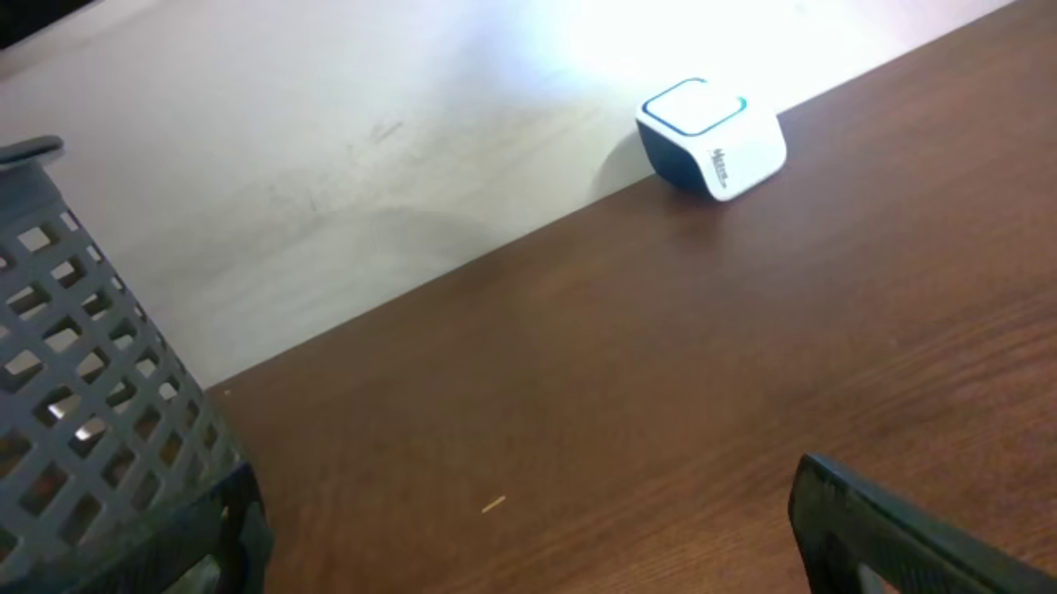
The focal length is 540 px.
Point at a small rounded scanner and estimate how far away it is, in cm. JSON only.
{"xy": [710, 136], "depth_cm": 47.4}
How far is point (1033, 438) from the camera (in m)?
0.226
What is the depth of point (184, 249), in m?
0.552
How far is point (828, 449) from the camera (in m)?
0.260
